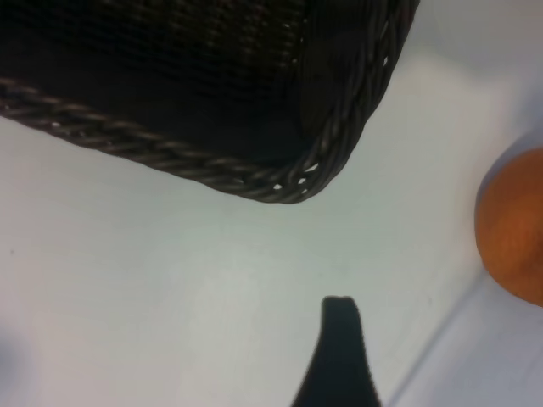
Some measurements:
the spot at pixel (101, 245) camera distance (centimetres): 26.7
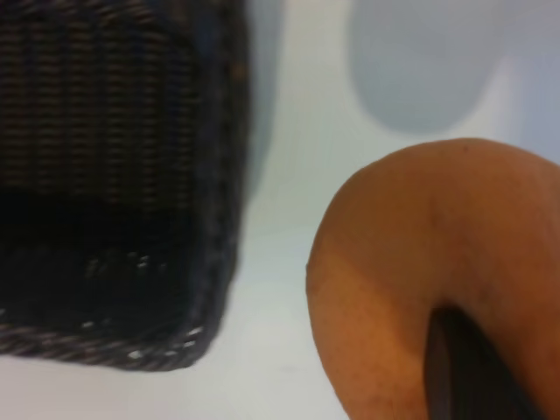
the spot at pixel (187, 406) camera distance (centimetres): 29.0
